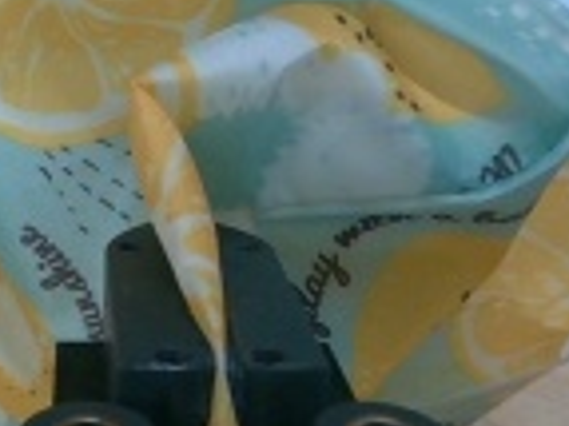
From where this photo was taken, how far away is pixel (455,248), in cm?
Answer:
approximately 11.8 cm
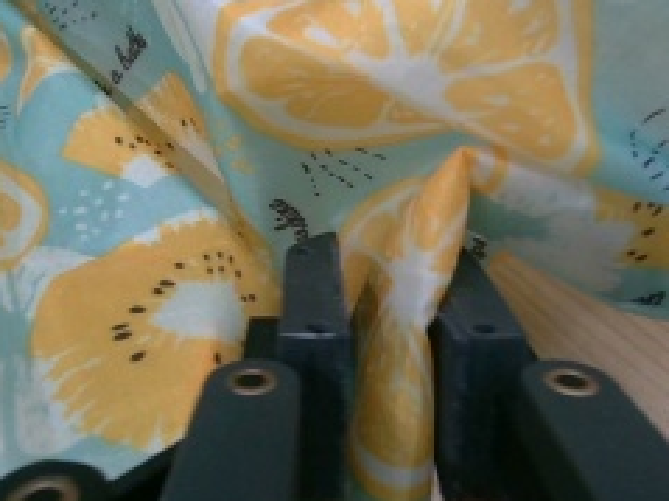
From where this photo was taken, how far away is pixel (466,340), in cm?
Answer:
approximately 7.5 cm
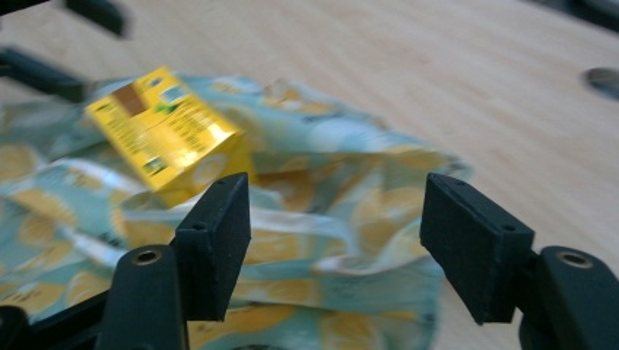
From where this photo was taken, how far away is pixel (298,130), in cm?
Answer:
approximately 18.2 cm
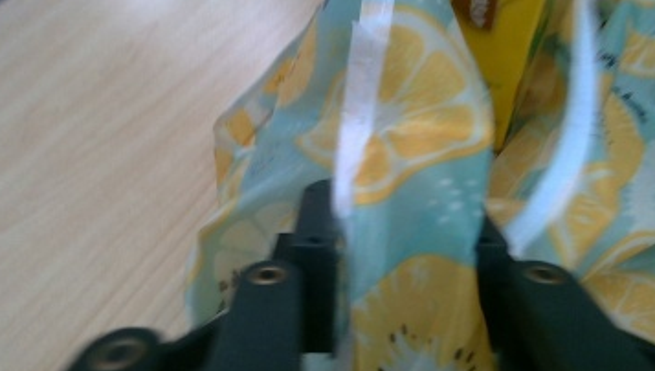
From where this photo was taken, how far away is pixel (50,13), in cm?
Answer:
approximately 36.3 cm
